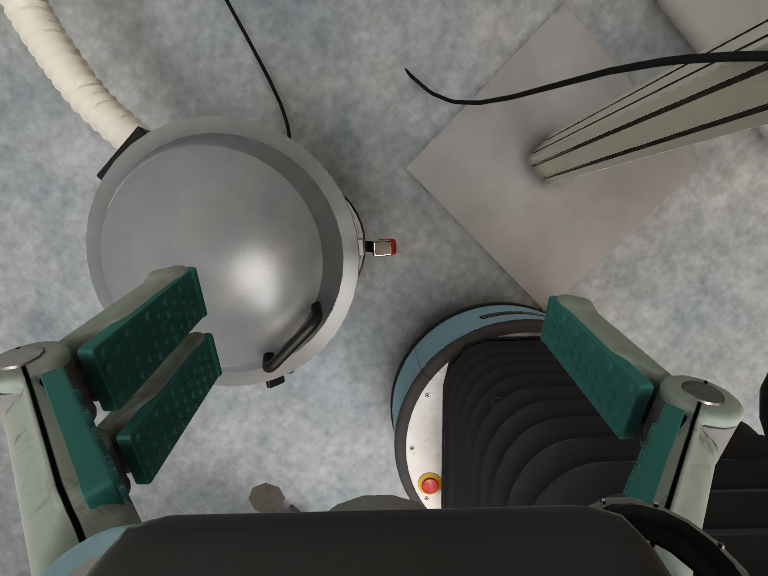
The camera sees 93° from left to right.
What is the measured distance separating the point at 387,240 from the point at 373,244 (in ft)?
0.057

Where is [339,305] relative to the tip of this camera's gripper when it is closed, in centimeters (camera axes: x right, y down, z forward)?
(-5.1, 1.0, 30.5)

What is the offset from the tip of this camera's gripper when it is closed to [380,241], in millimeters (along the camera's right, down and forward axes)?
(-2, -65, 288)

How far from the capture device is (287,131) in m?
0.808

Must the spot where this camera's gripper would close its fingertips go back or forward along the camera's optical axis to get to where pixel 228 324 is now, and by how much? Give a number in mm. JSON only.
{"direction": "forward", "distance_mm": 257}

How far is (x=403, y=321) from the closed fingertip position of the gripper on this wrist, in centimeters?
79.3

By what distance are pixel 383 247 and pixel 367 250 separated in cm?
9.3

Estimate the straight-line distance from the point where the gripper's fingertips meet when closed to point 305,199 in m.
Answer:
0.294

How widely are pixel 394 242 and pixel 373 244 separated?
0.039m

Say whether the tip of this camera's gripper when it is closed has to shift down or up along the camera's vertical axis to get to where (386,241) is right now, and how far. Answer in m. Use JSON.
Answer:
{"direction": "up", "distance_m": 0.065}

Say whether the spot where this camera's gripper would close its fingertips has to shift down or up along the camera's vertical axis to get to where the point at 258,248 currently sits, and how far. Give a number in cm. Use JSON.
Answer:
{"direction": "up", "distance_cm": 5.2}

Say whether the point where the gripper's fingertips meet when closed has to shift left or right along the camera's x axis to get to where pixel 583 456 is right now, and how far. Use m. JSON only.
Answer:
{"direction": "right", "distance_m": 0.187}

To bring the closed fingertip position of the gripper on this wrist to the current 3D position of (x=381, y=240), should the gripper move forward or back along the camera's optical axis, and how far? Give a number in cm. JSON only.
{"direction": "forward", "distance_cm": 31.2}

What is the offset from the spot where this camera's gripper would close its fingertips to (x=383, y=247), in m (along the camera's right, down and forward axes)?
(0.001, -0.058, 0.290)

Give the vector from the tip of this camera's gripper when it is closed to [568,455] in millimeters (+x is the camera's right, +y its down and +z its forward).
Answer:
(175, 146, 210)

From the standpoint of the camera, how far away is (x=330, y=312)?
0.438 metres

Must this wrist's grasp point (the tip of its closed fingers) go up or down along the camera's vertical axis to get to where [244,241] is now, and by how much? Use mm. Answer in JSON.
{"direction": "up", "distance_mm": 59}

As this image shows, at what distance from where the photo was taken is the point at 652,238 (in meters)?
0.899

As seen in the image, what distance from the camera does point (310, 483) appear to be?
984 millimetres

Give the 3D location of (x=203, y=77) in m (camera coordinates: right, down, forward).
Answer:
(-0.409, -0.477, 0.825)
